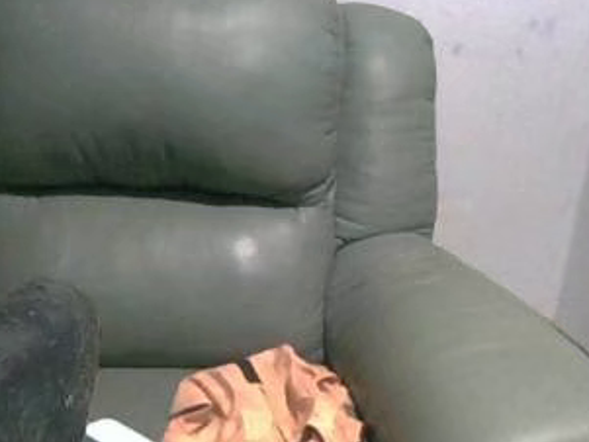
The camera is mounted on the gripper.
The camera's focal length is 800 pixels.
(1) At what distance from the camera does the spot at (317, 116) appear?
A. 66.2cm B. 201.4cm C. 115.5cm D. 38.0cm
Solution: C. 115.5cm
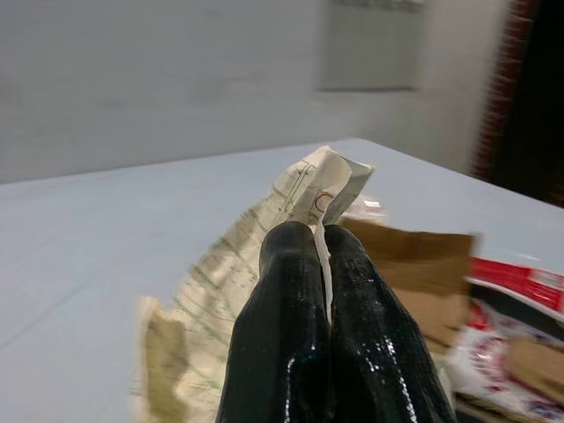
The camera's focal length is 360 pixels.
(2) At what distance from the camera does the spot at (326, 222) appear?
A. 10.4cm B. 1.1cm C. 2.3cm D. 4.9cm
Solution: A. 10.4cm
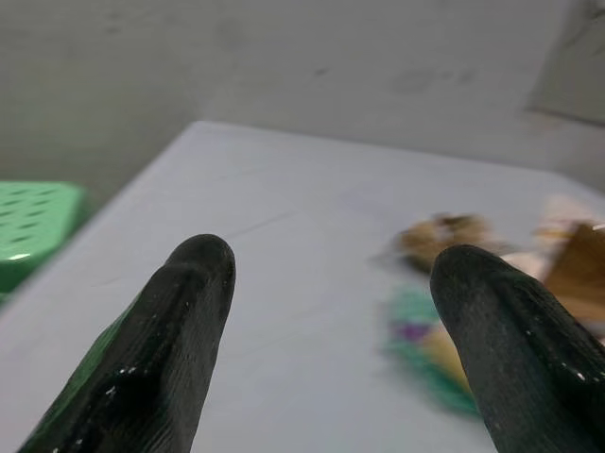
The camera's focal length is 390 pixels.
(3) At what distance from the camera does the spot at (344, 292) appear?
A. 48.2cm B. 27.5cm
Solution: B. 27.5cm
